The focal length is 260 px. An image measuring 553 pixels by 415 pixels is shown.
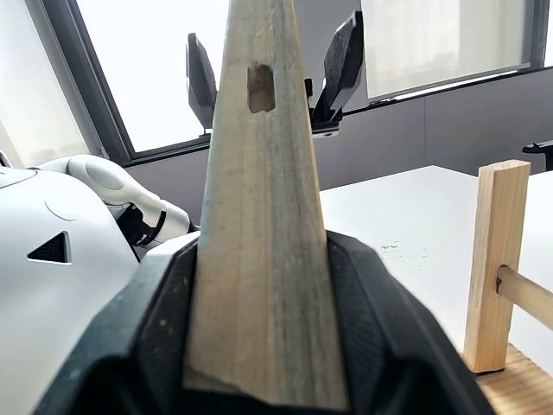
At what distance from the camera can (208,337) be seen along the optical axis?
7.1cm

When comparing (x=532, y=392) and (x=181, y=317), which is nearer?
(x=181, y=317)

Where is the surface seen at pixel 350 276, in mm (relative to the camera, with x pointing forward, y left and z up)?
(67, -20, -14)

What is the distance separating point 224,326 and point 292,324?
1.9 cm

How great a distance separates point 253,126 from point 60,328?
0.662 feet

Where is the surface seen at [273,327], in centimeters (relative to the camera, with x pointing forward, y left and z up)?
(7.2, 0.0, -2.9)

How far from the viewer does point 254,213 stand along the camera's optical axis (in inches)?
3.38

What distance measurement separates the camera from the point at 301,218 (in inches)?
3.33

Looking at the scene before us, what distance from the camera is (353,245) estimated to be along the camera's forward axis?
0.076 m

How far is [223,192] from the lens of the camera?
9.0 centimetres

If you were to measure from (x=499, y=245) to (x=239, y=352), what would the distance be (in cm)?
25.7

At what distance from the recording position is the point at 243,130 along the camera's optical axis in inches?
3.87

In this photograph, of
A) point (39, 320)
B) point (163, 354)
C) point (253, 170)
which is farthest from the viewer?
point (39, 320)

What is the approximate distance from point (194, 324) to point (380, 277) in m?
0.051

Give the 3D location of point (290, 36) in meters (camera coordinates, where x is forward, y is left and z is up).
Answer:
(0.108, -0.007, 0.076)

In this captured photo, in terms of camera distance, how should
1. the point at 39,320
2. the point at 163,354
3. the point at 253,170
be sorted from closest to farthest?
the point at 163,354
the point at 253,170
the point at 39,320

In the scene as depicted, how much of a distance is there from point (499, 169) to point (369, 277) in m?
0.222

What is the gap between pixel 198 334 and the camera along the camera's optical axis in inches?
2.82

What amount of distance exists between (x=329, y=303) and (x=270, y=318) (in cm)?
1.7

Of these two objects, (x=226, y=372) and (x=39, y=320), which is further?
(x=39, y=320)

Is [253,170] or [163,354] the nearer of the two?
[163,354]

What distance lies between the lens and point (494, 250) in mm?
227

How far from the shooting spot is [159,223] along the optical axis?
1.267 feet
